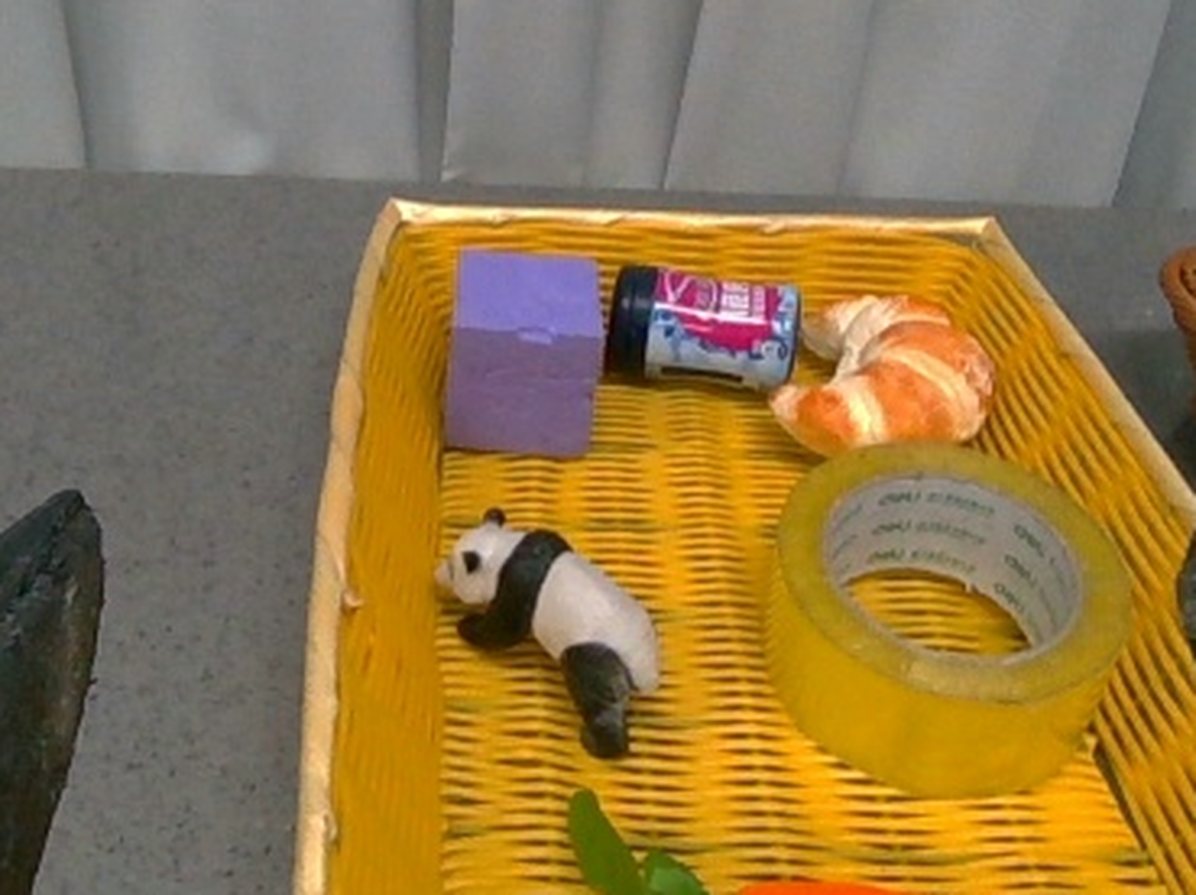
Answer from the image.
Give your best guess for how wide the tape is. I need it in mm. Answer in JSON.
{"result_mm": 107}

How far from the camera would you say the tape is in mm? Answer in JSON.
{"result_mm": 376}

